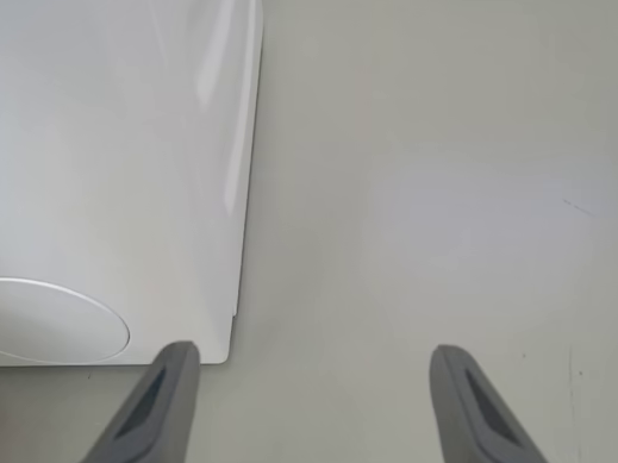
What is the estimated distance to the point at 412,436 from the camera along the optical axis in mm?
359

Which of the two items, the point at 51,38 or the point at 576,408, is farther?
the point at 576,408

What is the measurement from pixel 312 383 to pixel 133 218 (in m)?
0.184

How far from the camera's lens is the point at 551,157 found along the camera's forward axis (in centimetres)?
49.7

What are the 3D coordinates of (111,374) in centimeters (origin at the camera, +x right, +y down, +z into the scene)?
(-13.6, 9.9, 39.7)

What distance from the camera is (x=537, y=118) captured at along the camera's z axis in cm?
52.8

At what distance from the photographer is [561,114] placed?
0.528 m

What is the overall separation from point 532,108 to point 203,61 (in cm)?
34.6

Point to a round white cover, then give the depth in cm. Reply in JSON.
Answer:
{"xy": [35, 320], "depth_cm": 33.3}

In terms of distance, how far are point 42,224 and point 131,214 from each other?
0.043m

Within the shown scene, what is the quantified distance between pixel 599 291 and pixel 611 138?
16.1cm

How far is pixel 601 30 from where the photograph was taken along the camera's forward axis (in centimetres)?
59.9

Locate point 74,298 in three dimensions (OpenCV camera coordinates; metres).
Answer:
(-0.127, 0.036, 0.313)

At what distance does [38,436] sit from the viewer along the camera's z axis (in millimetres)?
371

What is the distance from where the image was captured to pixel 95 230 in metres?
0.267

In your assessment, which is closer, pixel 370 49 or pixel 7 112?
pixel 7 112

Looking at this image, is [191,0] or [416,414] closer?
[191,0]

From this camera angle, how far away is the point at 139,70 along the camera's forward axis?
207 millimetres
